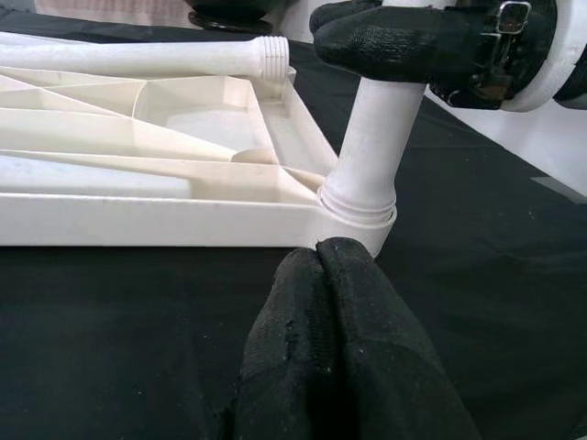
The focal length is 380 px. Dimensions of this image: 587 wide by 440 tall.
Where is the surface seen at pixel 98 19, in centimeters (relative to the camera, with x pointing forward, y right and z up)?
(104.7, -57.5, 57.8)

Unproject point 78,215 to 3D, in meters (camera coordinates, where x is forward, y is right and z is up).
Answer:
(0.171, -0.103, 0.003)

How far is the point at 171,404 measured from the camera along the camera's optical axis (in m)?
0.15

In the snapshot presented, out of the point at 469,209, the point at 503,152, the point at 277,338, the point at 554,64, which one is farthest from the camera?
the point at 503,152

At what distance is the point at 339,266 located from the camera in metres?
0.08

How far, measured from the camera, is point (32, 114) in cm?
22.2

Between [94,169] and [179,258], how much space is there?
0.06 m

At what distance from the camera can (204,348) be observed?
0.560 feet

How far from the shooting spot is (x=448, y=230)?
0.28 m

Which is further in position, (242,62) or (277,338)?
(242,62)

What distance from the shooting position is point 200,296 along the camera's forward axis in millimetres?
194

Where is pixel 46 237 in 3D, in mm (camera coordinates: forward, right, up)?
(172, -119, -8)

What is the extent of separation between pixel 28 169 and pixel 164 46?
0.24 m

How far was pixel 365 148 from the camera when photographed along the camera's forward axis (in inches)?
7.76

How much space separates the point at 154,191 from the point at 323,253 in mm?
127

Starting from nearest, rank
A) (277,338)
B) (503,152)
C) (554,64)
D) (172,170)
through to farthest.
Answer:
(277,338) → (554,64) → (172,170) → (503,152)

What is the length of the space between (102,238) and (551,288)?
276mm

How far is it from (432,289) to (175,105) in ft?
0.93

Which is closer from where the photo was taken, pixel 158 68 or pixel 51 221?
pixel 51 221

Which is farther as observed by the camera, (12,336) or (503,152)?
(503,152)

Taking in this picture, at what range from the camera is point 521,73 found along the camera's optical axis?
0.472 ft

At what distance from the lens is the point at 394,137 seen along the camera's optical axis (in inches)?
7.48

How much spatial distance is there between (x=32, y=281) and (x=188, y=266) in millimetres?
77
